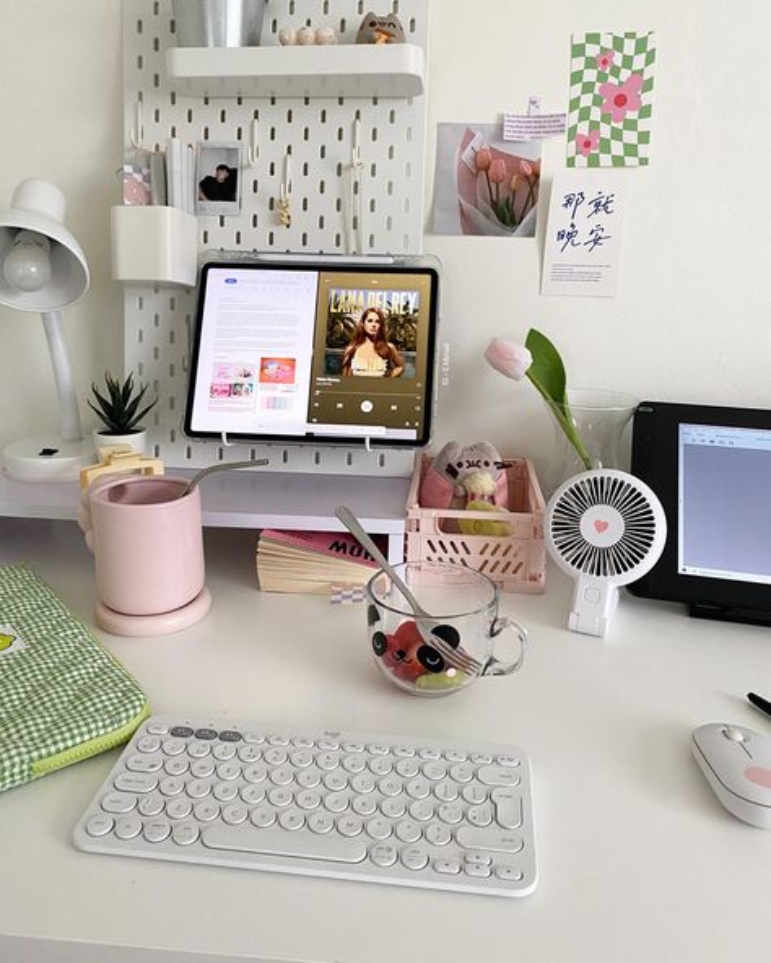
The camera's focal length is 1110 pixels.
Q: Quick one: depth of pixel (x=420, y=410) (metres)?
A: 1.097 m, roughly.
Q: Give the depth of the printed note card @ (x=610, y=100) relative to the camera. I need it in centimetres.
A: It's about 108.5 cm away.
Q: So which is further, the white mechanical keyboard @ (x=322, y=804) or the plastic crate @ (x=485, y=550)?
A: I think the plastic crate.
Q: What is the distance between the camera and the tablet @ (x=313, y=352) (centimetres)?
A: Maybe 111.2 cm.
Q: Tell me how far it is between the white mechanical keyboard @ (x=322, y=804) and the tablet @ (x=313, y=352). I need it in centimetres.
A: I'd say 51.0 cm.
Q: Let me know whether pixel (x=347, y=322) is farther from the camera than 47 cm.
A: Yes.
